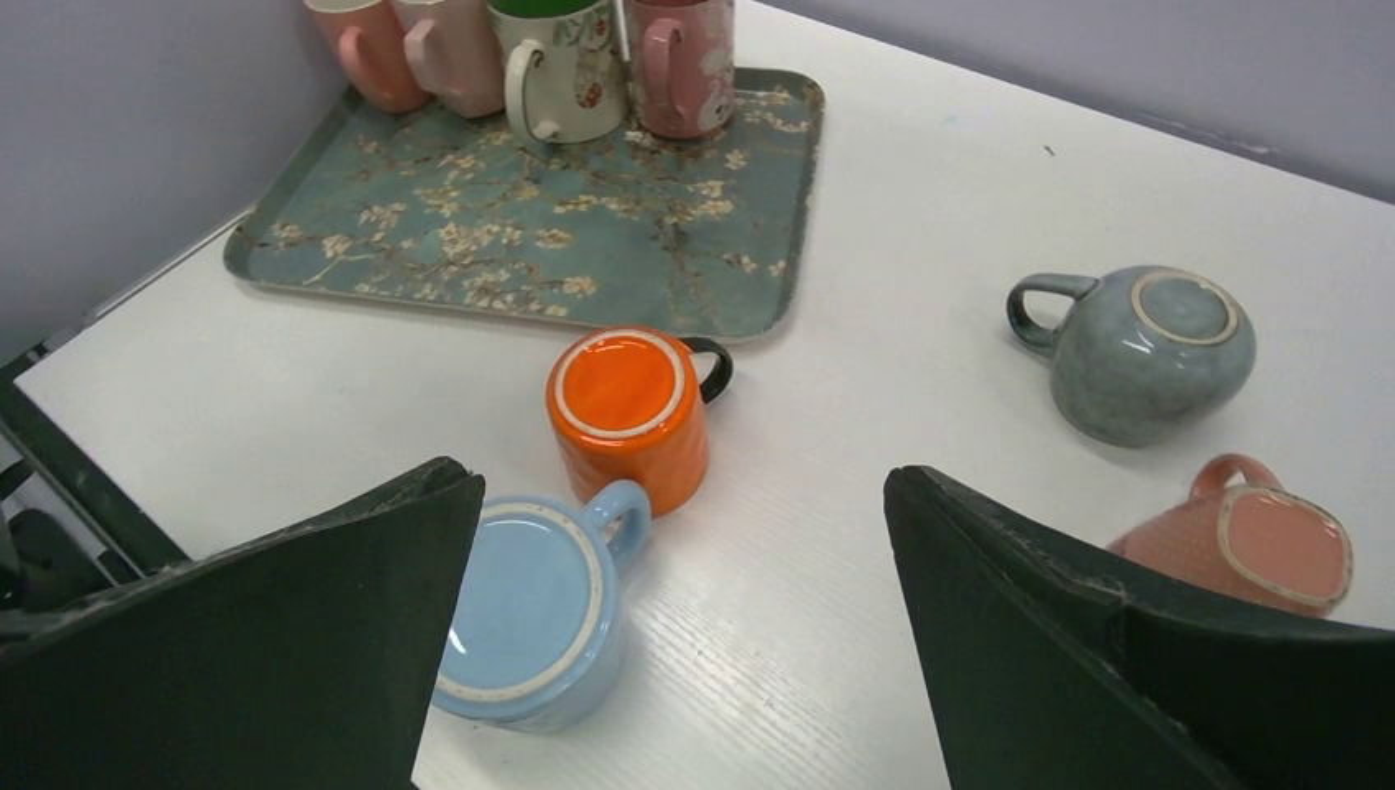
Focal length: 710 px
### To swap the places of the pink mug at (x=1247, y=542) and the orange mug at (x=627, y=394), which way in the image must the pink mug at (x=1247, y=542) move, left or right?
Left

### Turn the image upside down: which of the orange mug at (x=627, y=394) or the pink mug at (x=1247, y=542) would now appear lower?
The orange mug

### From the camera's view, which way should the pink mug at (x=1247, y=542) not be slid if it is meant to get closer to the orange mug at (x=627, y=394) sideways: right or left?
Right

